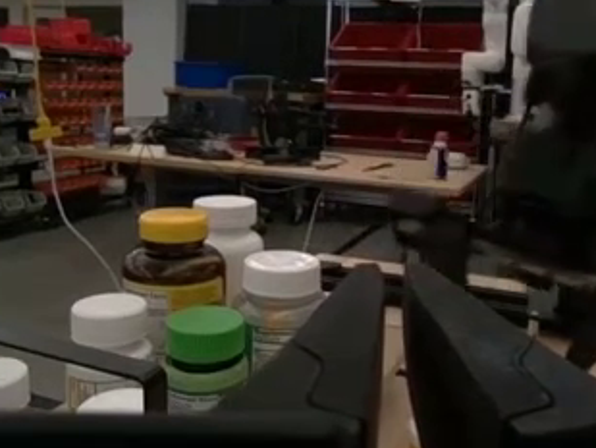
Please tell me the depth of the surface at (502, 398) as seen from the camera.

0.06 m

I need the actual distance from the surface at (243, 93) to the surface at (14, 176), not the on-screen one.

1.82 m

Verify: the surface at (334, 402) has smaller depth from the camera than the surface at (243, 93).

yes

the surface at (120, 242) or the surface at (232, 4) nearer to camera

the surface at (120, 242)

